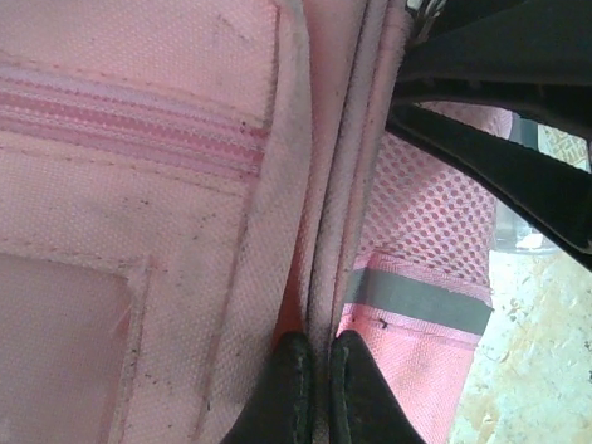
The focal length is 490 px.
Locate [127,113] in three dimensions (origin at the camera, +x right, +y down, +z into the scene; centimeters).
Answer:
(-3.9, -2.5, 11.3)

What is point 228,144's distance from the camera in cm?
11.3

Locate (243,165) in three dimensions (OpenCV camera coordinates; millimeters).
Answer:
(-12, -13, 114)

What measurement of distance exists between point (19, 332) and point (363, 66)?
0.102 meters

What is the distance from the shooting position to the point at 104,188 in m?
0.116

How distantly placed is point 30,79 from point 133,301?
0.056m

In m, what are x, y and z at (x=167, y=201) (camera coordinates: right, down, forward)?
(-0.030, -0.005, 0.116)

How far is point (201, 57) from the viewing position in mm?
113

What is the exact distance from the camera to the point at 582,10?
73 millimetres

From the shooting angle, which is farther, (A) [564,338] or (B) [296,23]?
(A) [564,338]

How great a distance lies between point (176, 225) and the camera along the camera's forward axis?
11.7 centimetres

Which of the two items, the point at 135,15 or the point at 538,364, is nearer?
the point at 135,15

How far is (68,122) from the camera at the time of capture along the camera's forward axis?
0.113 meters

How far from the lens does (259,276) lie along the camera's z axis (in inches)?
4.30

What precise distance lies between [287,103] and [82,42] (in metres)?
0.049

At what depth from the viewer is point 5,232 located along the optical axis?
0.116 metres

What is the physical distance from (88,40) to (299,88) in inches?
1.96

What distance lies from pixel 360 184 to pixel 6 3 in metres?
0.090

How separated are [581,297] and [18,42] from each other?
0.740 ft

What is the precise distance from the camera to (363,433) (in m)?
0.065
